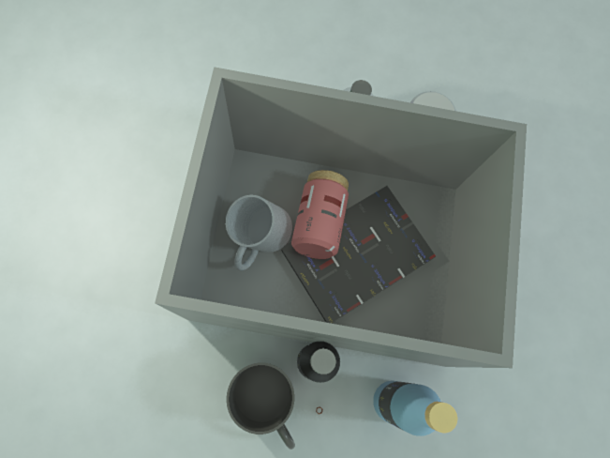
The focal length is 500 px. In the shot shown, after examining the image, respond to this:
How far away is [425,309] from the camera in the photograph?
30.93 inches

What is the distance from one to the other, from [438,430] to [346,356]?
25.2 cm

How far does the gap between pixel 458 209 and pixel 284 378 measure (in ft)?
1.24

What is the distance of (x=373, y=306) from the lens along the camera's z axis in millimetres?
782

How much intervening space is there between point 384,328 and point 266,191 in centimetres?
28.6

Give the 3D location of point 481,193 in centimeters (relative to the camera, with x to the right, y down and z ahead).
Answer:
(25.0, -5.0, 71.7)

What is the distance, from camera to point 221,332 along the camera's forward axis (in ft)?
2.50

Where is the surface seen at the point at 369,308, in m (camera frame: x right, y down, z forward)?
(0.100, 0.123, 0.781)

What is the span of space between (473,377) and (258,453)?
34.0 cm

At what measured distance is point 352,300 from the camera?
30.16 inches

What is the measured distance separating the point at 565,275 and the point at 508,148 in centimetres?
29.3

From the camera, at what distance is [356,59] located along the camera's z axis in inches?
35.32

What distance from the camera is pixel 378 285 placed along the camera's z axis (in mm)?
774

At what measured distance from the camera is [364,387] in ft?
2.47

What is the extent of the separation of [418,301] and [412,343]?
239 millimetres

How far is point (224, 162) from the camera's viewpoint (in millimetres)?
759

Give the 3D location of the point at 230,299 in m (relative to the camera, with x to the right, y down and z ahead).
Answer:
(-0.115, 0.109, 0.771)

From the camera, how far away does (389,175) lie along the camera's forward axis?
2.723 feet
